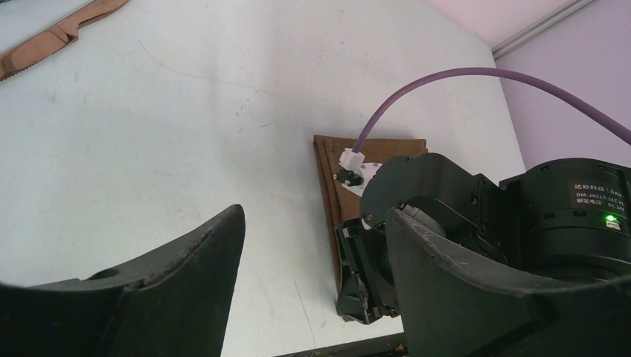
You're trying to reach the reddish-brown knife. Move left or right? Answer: left
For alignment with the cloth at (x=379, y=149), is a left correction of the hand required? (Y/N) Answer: N
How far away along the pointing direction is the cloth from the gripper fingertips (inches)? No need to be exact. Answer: 11
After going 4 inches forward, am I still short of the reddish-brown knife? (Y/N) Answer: Y
